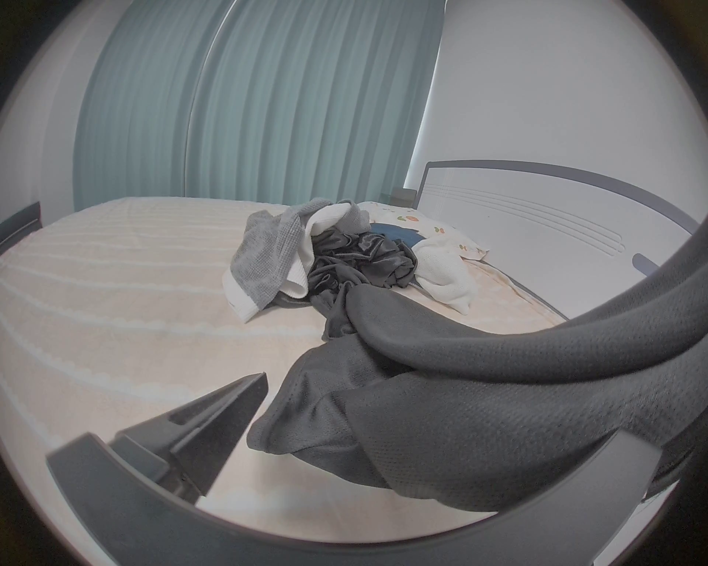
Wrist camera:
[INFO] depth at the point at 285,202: 134.0 cm
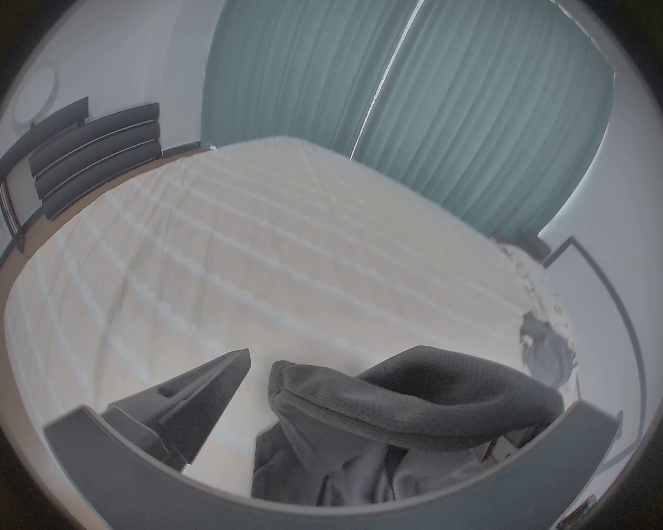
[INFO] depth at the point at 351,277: 31.4 cm
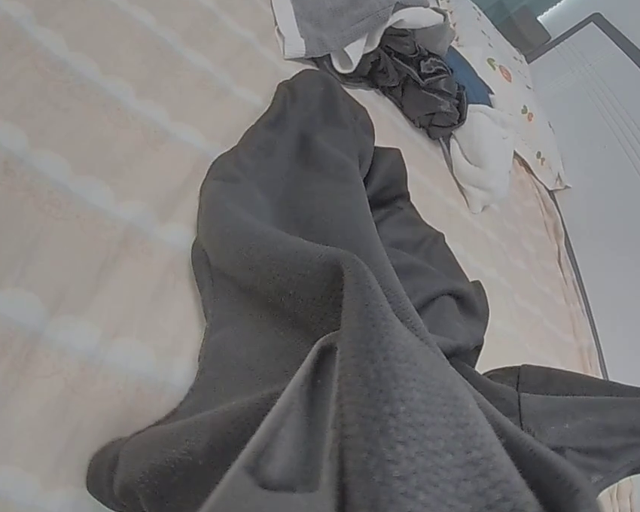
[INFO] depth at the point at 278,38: 38.1 cm
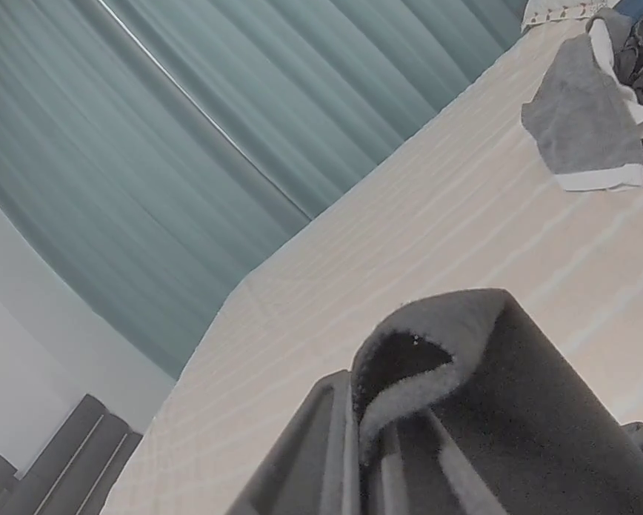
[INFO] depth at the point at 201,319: 237.7 cm
